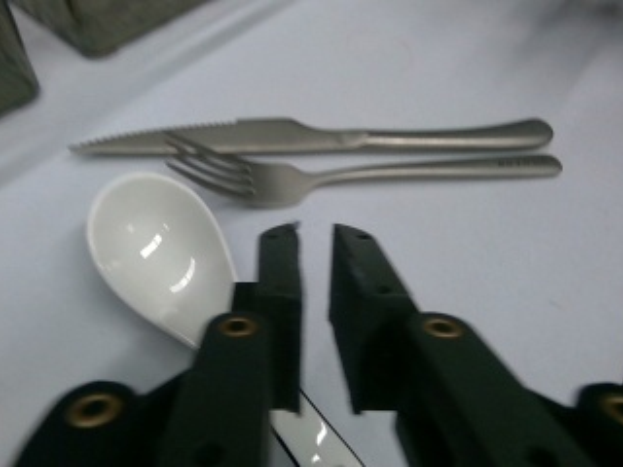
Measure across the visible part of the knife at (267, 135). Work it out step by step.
True size: about 22.3 cm
Edge pixels: (100, 138), (551, 132)
Size in the image = sqrt((551 - 100)^2 + (138 - 132)^2) = 451 px
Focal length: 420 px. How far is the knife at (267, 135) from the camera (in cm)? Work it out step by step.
Distance = focal length * true size / size in the image = 420 * 22.3 / 451 = 20.8 cm
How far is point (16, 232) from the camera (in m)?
0.156
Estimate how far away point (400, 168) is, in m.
0.192
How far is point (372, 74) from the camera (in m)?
0.231
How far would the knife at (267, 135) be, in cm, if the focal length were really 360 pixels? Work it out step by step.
Distance = focal length * true size / size in the image = 360 * 22.3 / 451 = 17.8 cm
